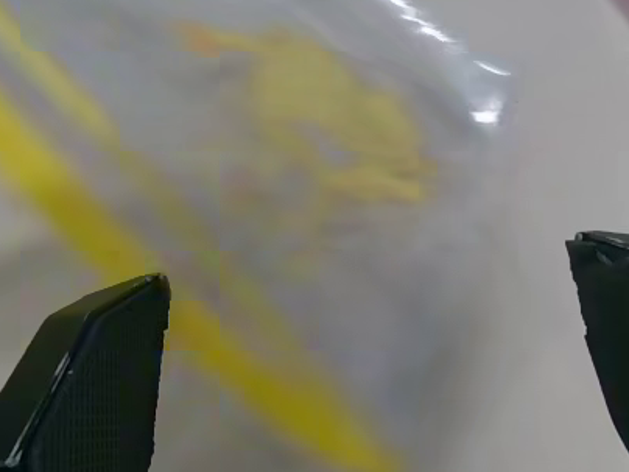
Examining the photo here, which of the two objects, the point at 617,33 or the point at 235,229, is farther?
the point at 617,33

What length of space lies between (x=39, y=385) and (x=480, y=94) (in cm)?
18.7

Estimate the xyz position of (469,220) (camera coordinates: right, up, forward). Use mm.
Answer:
(47, 5, 184)

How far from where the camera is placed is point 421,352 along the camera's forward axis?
0.154m

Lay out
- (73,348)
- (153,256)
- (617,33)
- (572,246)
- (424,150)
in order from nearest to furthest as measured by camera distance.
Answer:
(73,348) → (572,246) → (153,256) → (424,150) → (617,33)

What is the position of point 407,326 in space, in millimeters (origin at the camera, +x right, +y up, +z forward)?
(24, -23, 157)

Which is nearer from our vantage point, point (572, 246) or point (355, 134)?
point (572, 246)

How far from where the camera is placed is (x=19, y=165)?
145 mm

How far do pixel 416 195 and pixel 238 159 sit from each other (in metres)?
0.054

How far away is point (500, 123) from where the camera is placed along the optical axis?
0.213 m

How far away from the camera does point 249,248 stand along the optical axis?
6.10 inches

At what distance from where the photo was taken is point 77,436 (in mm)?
67

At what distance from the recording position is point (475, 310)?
0.165 meters

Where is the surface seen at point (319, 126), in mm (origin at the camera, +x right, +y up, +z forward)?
(2, 33, 182)

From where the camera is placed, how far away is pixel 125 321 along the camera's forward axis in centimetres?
8.4

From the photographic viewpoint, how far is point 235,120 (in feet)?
0.564

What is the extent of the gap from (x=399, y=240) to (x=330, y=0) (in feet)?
0.303

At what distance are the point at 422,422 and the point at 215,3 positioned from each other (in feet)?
0.445

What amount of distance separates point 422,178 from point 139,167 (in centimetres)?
8.4

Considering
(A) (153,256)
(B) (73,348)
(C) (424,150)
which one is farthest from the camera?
(C) (424,150)

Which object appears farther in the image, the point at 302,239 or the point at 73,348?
the point at 302,239

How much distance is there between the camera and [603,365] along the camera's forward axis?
0.288 ft
